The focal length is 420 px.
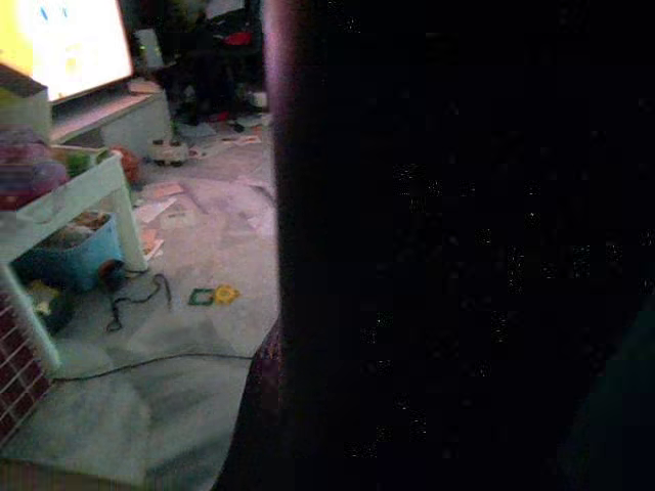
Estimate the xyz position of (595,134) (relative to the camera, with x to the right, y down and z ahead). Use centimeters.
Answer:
(3.2, -1.3, 4.9)

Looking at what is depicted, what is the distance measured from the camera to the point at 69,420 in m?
0.946

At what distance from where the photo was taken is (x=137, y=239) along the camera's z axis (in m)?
1.326

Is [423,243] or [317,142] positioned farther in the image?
[317,142]

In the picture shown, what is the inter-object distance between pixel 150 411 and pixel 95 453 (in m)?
0.127

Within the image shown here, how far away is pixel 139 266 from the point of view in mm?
1369

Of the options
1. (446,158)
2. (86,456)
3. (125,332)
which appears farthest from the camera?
(125,332)

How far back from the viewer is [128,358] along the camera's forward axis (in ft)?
3.575

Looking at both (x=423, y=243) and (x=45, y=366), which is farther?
(x=45, y=366)

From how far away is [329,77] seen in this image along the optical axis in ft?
0.226

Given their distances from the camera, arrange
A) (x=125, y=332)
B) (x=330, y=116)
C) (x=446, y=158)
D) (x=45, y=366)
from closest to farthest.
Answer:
(x=446, y=158)
(x=330, y=116)
(x=45, y=366)
(x=125, y=332)

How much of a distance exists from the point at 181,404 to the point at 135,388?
0.132 metres

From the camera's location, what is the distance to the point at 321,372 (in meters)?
0.067

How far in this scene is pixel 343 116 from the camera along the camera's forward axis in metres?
0.078

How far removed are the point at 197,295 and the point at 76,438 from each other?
1.592ft

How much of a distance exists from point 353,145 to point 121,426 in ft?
3.482

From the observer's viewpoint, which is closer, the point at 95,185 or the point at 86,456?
the point at 86,456

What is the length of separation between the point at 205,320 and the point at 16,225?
0.510 m

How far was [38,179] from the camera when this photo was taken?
3.120ft

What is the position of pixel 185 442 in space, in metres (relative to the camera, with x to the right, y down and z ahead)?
(-0.298, 0.435, 0.905)

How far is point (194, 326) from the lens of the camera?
1184 mm

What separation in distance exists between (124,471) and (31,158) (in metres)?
0.707

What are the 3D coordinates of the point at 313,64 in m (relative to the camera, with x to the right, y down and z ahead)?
(-0.002, -0.027, 0.064)
